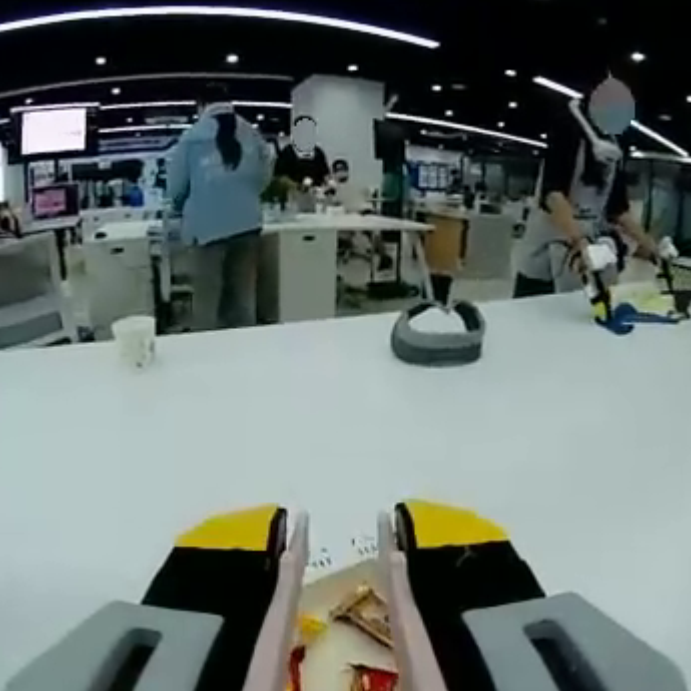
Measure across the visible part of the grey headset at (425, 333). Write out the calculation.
Physical size ≈ 16.2 cm
Edges: (391, 333), (483, 333)
Size in pixels = 483 - 391 = 92 px
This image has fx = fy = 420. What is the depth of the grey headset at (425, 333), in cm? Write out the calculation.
Depth = focal length · physical size / size in pixels = 420 · 16.2 / 92 = 74.0 cm
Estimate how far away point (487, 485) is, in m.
0.404
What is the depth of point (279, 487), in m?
0.405
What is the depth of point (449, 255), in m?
4.405
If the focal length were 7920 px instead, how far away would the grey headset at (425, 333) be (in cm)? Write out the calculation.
Depth = focal length · physical size / size in pixels = 7920 · 16.2 / 92 = 1394.6 cm
